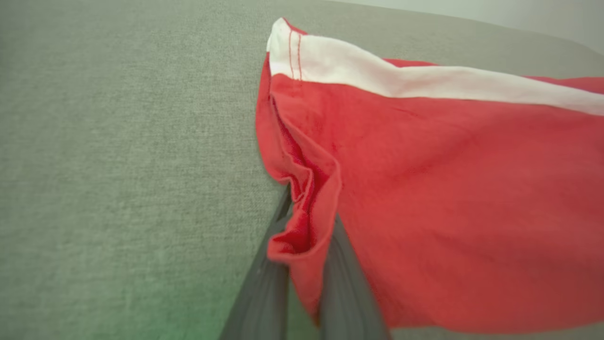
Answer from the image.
deeper of pixel (149, 48) and pixel (75, 178) = pixel (149, 48)
viewer distance to pixel (230, 195) (cm) = 11
pixel (354, 23) camera range (cm) = 23
pixel (107, 236) ↔ pixel (75, 178) distance (cm) = 4
farther from camera (pixel (149, 106) vs pixel (107, 236)) = pixel (149, 106)
depth reading for pixel (207, 261) (cm) = 9
